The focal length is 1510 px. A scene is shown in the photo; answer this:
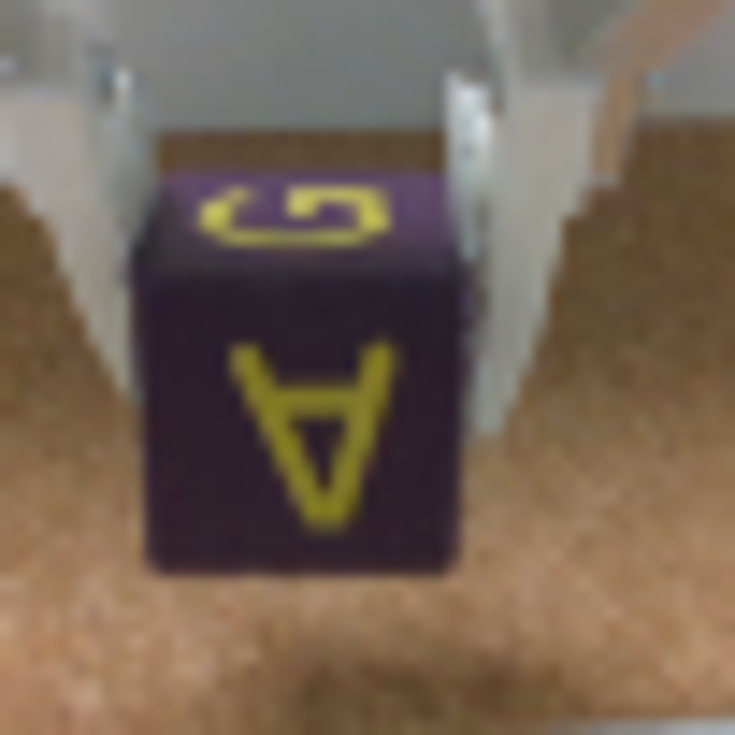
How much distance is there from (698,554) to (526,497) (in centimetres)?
3.2

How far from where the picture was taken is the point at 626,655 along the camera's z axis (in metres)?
0.23

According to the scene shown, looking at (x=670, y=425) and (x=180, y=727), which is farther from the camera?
(x=670, y=425)

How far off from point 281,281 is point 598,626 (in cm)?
10.4

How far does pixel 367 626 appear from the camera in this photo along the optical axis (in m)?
0.23

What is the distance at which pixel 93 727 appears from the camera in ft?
0.70

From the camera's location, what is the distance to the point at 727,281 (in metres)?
0.36

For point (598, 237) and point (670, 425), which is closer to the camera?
point (670, 425)

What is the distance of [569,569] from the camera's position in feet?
0.82

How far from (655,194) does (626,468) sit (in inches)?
6.24

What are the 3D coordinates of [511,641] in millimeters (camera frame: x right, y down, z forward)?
(22, 42, 232)

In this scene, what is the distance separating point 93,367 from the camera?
0.31 meters

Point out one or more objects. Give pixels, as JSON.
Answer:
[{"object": "purple block", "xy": [309, 410]}]

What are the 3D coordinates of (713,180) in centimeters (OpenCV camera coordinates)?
(9.9, -5.4, 43.3)

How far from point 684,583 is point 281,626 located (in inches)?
2.61

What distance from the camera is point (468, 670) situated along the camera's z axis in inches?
8.88

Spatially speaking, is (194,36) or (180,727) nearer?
(180,727)

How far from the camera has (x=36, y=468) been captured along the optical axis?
0.28m
